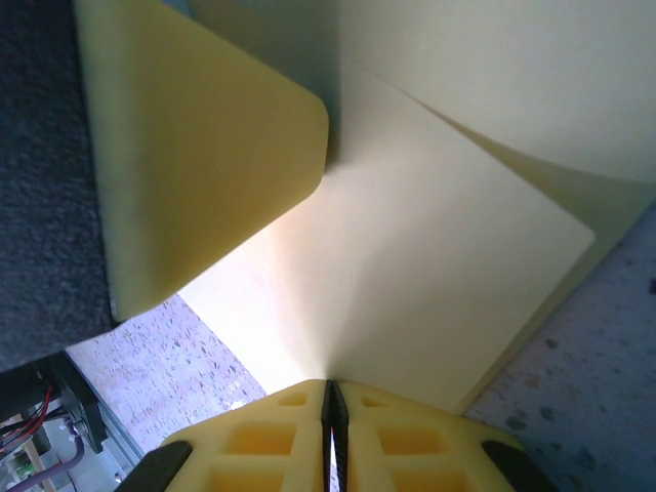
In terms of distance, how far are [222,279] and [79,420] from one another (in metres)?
0.30

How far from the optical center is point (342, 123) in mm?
68

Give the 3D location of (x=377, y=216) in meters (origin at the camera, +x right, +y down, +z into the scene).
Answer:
(0.008, -0.006, 0.069)

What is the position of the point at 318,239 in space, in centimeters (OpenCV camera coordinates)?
(-0.2, -0.2, 8.1)

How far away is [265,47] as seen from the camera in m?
0.07

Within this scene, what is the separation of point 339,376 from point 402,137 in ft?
0.18

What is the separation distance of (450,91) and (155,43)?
0.121 ft

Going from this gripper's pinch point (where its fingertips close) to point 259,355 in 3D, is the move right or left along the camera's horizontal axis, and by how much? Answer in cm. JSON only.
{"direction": "left", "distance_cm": 2.1}

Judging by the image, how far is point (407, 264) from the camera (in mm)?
68

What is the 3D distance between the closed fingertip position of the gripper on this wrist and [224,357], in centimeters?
4.9

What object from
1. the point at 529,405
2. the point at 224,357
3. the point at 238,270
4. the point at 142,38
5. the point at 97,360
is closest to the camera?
the point at 142,38

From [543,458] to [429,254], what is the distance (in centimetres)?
3.7

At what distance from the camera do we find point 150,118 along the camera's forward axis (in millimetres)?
39

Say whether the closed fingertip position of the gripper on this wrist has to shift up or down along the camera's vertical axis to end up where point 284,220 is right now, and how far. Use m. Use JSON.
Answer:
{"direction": "up", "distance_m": 0.041}

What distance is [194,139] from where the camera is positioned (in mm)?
44

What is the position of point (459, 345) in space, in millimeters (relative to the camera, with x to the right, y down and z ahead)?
(22, 16, 67)

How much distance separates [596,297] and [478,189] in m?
0.02

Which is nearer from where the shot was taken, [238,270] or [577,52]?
[577,52]

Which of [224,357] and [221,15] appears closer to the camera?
[221,15]

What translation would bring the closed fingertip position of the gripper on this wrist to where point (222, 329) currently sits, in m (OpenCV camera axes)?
(-0.034, -0.010, 0.029)

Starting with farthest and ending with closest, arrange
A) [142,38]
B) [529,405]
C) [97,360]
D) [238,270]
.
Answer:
[97,360] → [238,270] → [529,405] → [142,38]

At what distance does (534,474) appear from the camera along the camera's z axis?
0.05 metres

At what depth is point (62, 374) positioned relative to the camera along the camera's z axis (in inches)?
12.40

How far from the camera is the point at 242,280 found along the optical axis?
10.5cm

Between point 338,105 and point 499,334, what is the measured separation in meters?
0.04

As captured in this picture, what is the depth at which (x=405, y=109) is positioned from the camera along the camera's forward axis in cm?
5.9

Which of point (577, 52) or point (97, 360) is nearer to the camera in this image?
point (577, 52)
